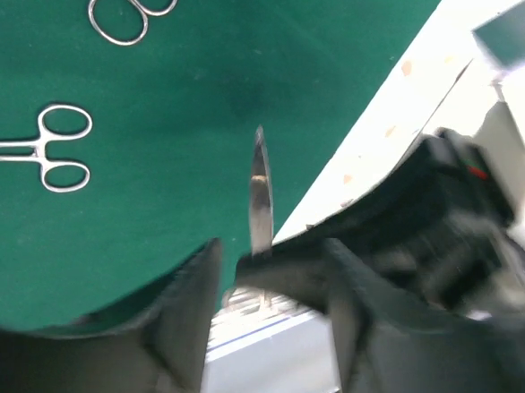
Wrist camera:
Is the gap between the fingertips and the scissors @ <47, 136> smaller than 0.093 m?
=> no
